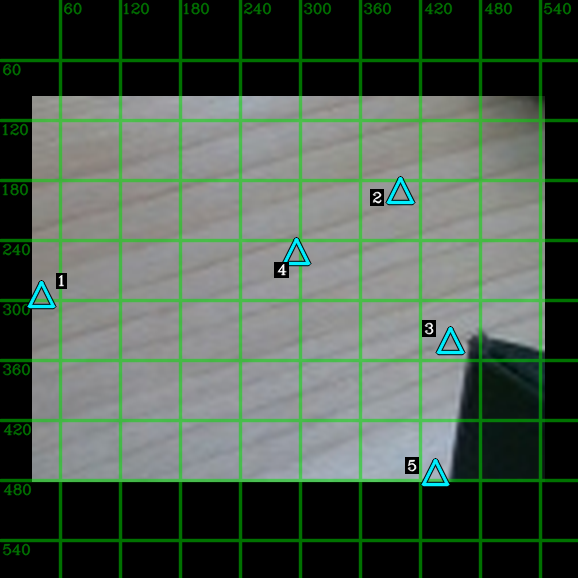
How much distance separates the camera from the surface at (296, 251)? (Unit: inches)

7.0 inches

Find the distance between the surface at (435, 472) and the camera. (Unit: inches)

6.2 inches

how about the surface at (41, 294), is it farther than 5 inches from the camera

yes

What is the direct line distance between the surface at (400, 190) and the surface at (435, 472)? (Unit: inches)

2.6 inches

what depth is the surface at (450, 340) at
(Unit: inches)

6.9 inches

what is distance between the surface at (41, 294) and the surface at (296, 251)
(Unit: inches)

2.1 inches

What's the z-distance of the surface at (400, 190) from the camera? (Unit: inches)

7.7 inches

